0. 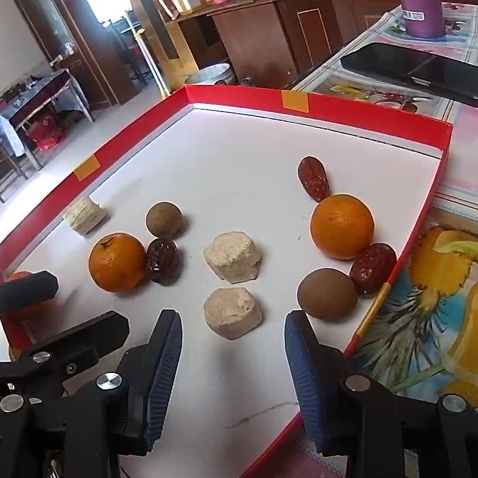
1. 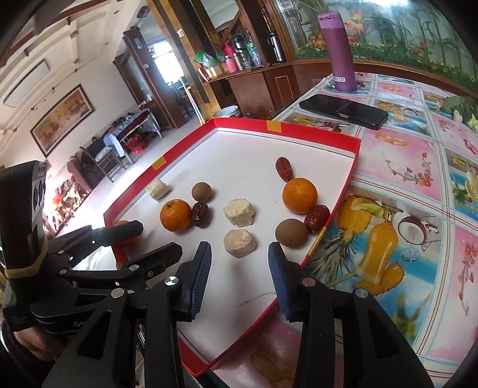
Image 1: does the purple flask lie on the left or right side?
right

